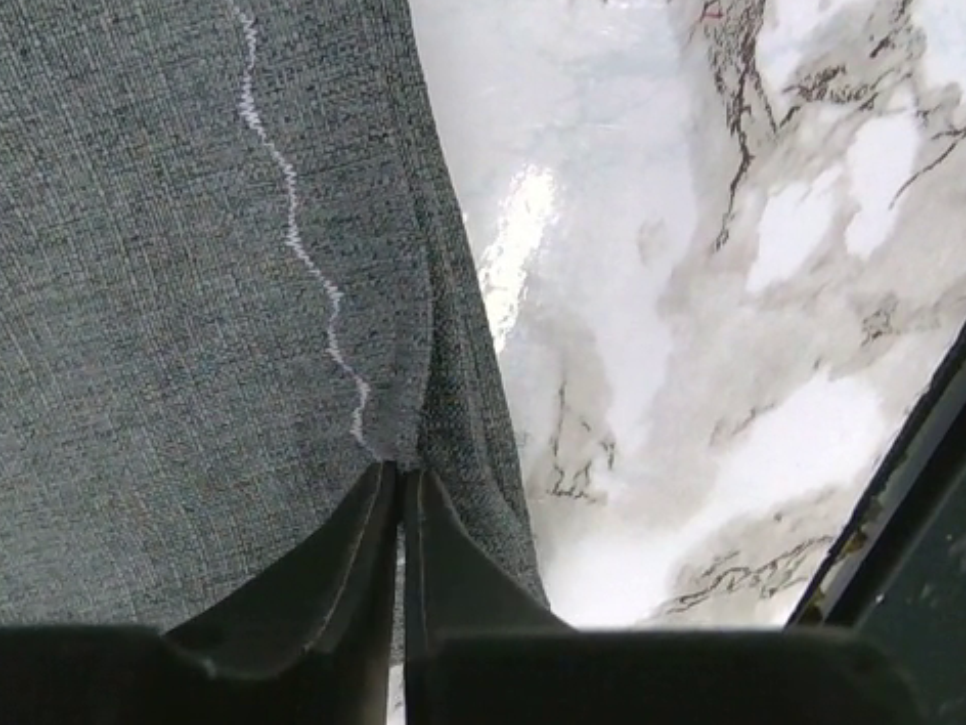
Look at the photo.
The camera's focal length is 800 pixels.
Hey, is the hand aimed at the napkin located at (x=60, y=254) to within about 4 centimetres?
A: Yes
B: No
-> B
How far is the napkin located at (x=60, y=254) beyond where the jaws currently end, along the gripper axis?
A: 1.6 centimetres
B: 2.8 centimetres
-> B
